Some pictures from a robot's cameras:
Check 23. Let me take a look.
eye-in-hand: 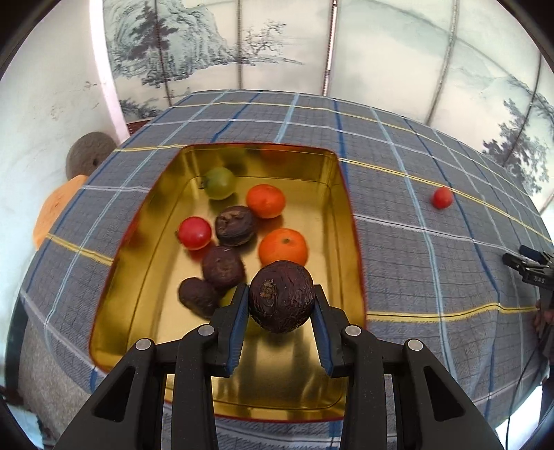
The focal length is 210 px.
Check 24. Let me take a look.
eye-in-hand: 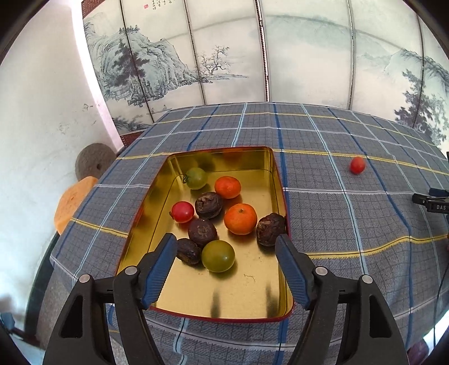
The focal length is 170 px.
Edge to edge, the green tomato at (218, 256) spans 4 centimetres.
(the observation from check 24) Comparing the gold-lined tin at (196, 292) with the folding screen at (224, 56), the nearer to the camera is the gold-lined tin.
